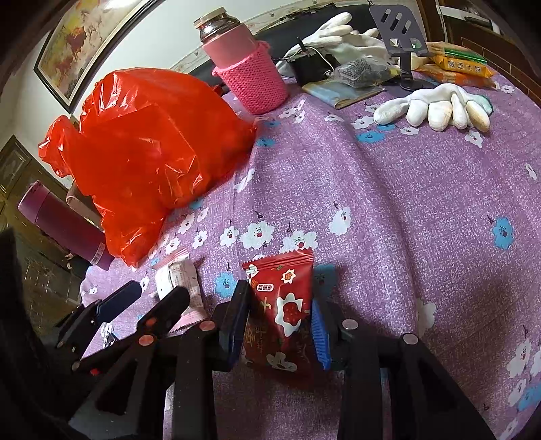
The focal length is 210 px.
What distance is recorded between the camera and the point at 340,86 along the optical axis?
222 mm

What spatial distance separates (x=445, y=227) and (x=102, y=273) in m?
0.481

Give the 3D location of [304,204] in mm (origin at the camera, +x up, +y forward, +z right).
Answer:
(22, 161, 23)

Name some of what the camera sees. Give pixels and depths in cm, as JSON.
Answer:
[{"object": "red snack packet", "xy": [282, 311], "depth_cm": 9.8}, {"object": "purple floral tablecloth", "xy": [389, 203], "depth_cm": 11.9}]

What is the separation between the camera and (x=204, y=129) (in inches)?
7.42

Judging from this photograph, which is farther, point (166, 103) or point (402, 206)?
point (166, 103)

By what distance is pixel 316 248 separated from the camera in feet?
0.461

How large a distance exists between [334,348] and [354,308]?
0.160 feet

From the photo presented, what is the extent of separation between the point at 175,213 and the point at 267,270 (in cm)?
18.4

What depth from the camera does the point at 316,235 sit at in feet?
0.476

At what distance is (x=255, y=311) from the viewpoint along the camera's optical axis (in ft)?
0.346

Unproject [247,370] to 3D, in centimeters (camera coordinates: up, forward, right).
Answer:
(-9.2, 11.7, -1.9)

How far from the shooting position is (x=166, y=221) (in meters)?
0.245

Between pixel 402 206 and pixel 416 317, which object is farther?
pixel 402 206

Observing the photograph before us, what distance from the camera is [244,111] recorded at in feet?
1.016

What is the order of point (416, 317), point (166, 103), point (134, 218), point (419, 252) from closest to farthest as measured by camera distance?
1. point (416, 317)
2. point (419, 252)
3. point (166, 103)
4. point (134, 218)

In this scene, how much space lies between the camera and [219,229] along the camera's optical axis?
18.6 centimetres

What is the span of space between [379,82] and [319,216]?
0.221 metres
